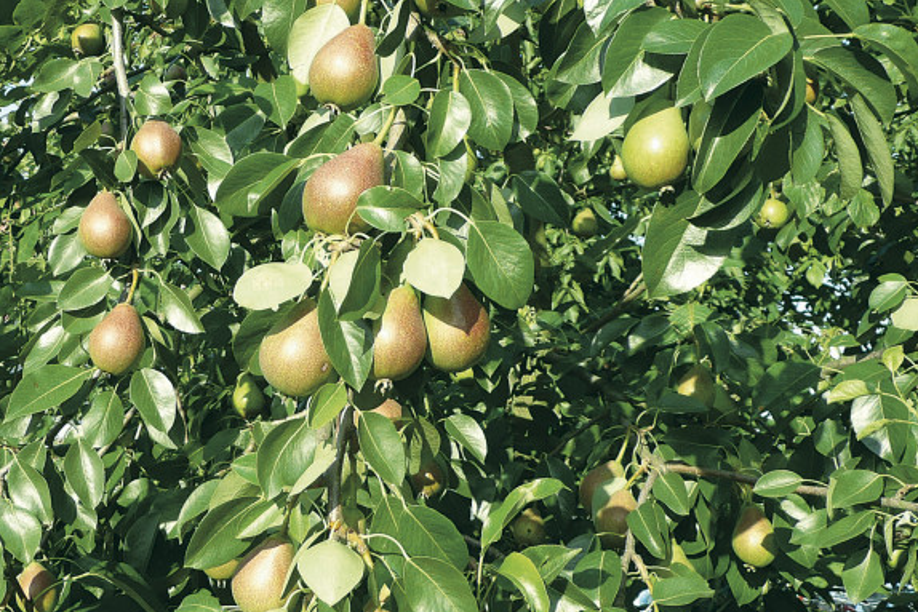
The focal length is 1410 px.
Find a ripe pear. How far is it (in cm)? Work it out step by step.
Position in the image: (295, 352)
Endpoints: (293, 397), (301, 299)
Span in pixels = √((301 - 293)² + (397 - 299)²) = 98 px
Actual span ≈ 7.0 cm
Depth = focal length · actual span / span in pixels = 1410 · 7.0 / 98 = 100.7 cm
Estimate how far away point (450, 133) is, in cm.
101.8
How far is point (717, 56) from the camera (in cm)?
85.4
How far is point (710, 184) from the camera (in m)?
0.902
